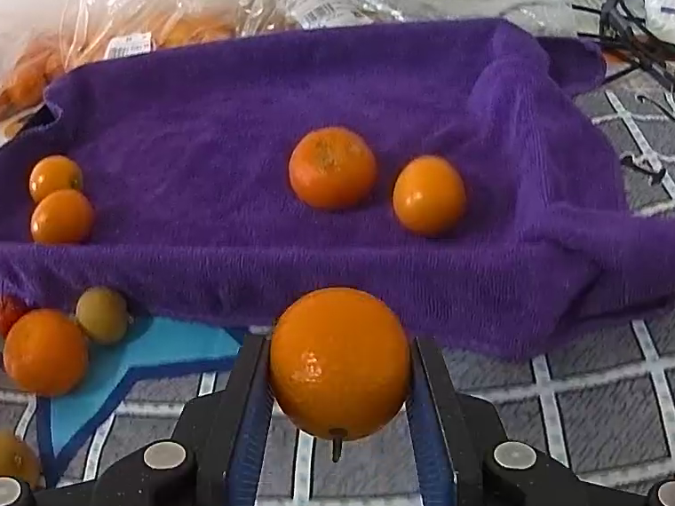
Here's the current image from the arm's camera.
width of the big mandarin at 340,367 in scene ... 30 mm
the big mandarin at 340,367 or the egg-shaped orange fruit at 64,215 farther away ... The egg-shaped orange fruit
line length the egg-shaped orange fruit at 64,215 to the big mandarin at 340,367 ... 214 mm
